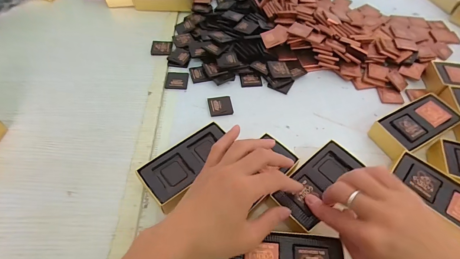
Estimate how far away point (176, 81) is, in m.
0.428
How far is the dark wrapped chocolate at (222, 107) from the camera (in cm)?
40.2
